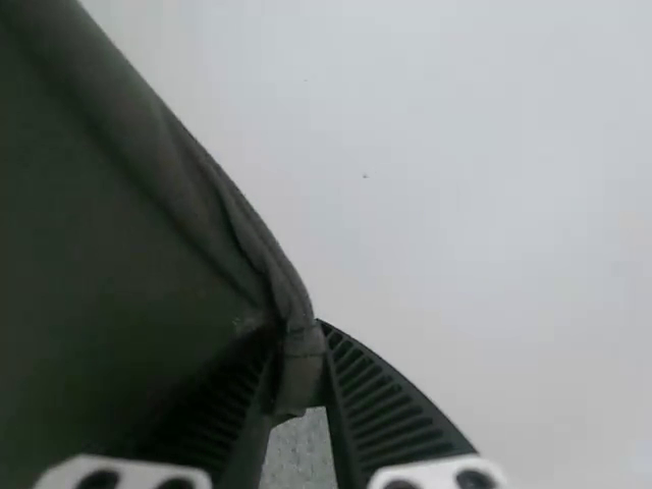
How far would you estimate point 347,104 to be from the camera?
12.08 inches

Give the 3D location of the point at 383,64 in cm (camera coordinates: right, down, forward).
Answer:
(3.0, -11.5, 29.4)

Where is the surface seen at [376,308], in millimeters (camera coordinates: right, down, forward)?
(33, 52, 378)

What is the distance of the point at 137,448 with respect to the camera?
0.078 metres

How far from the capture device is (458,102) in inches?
11.74

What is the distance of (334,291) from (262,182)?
10.7 cm

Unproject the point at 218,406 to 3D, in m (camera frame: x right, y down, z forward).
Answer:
(-0.023, 0.032, 0.092)

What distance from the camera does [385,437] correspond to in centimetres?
8.7

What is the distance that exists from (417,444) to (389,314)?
29.6 cm

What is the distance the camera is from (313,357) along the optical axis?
0.391 ft

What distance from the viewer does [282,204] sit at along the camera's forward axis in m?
0.346

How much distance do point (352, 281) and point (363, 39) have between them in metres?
0.178

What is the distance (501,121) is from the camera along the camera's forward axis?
11.83 inches

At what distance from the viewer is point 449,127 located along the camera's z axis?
12.09 inches

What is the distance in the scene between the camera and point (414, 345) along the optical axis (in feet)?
1.278

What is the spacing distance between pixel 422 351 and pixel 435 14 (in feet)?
0.841
